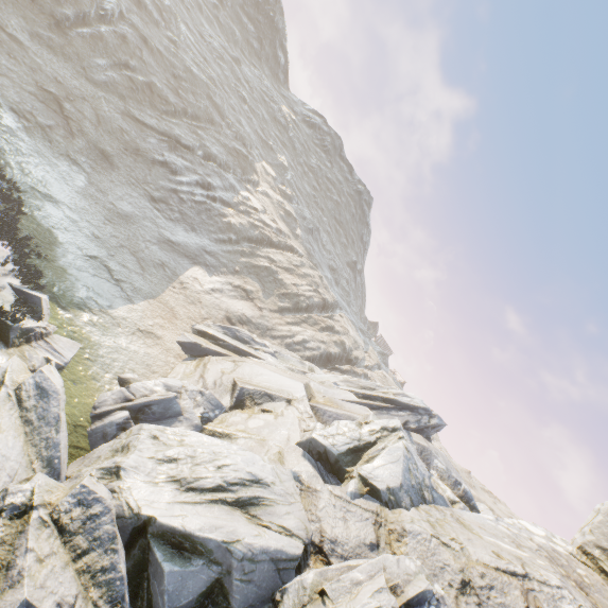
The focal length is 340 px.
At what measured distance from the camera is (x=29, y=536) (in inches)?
233

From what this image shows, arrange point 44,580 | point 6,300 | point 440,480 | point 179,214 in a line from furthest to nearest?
point 179,214 → point 440,480 → point 6,300 → point 44,580

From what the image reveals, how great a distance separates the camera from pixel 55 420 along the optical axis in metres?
10.1

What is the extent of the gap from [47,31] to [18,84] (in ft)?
27.6

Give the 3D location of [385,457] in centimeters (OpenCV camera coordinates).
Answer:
(341, 635, 1417)

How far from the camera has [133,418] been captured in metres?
13.0

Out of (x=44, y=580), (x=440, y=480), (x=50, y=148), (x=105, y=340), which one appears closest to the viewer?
(x=44, y=580)

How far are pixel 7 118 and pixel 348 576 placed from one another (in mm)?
25328

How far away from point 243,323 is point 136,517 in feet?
67.2

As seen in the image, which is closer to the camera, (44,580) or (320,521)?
(44,580)

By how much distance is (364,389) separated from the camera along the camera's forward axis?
2346 cm

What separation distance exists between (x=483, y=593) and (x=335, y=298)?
42.9m

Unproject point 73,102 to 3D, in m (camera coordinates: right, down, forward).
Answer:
(-16.10, -14.18, 23.96)

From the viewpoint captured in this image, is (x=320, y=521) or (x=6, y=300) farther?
(x=6, y=300)

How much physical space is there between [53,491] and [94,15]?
39.1 metres

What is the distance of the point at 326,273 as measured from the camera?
6142cm

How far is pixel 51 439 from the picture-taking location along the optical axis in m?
9.75

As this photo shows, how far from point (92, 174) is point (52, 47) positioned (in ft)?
34.7

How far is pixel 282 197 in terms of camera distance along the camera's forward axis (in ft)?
194

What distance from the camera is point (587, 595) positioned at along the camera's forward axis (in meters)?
11.4

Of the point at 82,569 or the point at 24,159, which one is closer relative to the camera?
the point at 82,569

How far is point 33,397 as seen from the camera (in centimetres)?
1000

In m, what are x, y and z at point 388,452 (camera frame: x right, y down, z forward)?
(3.62, 6.26, 14.46)
